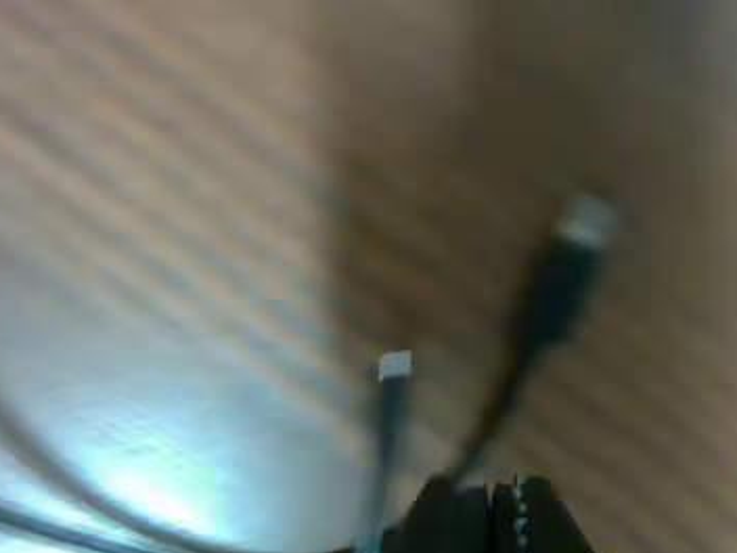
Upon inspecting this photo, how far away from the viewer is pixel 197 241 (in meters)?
0.18

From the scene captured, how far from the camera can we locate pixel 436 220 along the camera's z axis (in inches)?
7.16

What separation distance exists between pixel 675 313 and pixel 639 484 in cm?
5.1

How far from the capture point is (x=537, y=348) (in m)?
0.18

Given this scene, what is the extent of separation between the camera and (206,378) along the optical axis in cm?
17.8

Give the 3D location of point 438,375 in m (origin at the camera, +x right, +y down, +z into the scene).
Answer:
(0.019, 0.027, 0.183)

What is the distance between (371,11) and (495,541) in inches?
5.56

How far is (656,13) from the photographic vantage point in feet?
0.61

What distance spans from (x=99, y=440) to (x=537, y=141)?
135mm

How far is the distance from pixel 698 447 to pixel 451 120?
0.12 m

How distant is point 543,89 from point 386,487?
11.6 cm

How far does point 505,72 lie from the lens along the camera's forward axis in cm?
18.3

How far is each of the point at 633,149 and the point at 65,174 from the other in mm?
147

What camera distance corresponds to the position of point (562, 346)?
185 millimetres

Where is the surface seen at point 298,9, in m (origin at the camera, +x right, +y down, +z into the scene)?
(-0.017, -0.068, 0.179)

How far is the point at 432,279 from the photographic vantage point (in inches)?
7.17

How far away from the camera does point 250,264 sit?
0.587 ft

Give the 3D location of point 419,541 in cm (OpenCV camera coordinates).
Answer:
(0.6, 2.9, 7.5)
